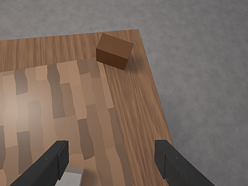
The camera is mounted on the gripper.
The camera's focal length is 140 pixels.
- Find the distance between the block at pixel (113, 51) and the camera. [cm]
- That's 30.1 cm.
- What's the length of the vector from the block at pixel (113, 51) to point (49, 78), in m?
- Roughly 0.163 m.
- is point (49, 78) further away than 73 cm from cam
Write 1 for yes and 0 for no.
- 0
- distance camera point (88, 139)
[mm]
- That's 296 mm.
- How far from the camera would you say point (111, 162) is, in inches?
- Somewhere near 11.5 in.
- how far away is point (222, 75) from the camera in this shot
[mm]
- I'd estimate 1171 mm.
